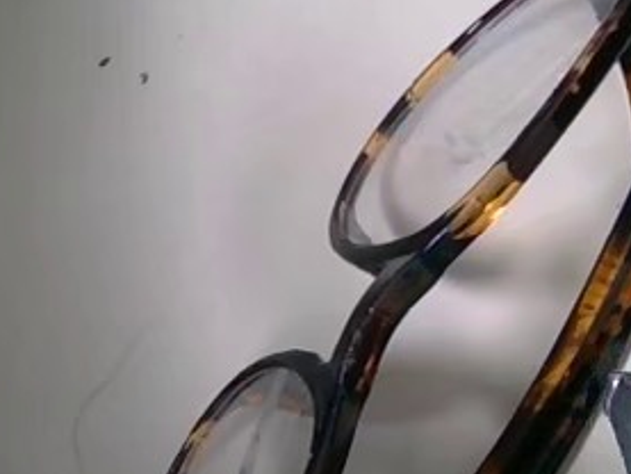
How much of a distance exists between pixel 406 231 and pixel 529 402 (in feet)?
0.116

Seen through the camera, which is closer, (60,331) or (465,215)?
(465,215)

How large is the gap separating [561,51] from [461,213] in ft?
0.131

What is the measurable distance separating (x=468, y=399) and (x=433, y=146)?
4.1 centimetres

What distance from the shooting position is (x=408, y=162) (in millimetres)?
142

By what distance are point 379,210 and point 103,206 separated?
59mm

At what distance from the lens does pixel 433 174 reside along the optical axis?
0.456 feet

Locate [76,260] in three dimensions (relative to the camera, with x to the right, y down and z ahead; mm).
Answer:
(-46, 5, 168)

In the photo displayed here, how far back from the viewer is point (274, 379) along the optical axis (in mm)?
135

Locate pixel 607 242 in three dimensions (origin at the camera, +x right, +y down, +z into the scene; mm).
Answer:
(36, 1, 116)

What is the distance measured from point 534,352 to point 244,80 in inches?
3.06

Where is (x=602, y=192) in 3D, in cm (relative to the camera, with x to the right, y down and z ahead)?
(3.7, -0.5, 12.4)

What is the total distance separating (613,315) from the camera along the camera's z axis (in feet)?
0.368

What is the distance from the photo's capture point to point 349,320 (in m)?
0.126

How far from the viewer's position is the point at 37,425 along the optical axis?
0.505 ft

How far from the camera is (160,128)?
17.3 cm

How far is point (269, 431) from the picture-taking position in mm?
132

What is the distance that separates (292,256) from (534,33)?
0.161ft

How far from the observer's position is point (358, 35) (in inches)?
6.28

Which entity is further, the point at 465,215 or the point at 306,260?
the point at 306,260
